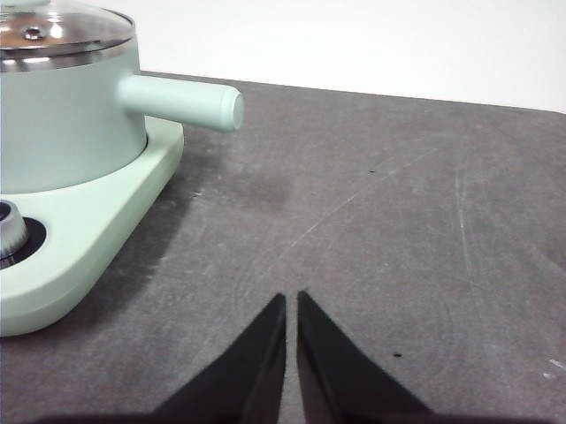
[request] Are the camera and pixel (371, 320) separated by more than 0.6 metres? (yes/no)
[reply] No
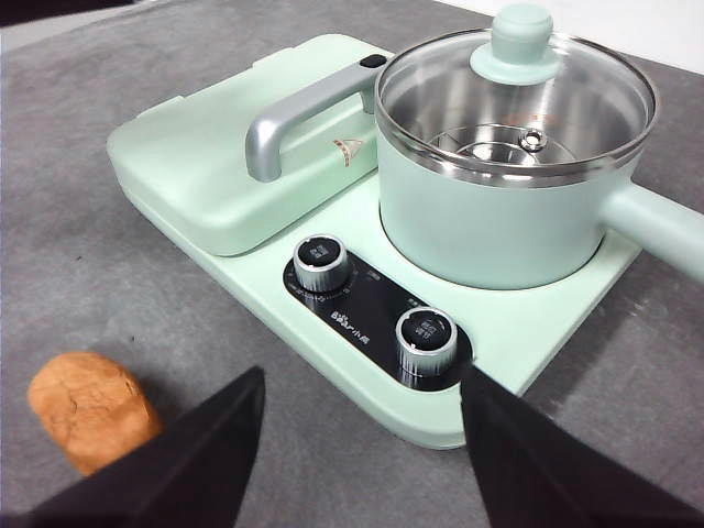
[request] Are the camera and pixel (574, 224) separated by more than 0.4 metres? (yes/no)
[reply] No
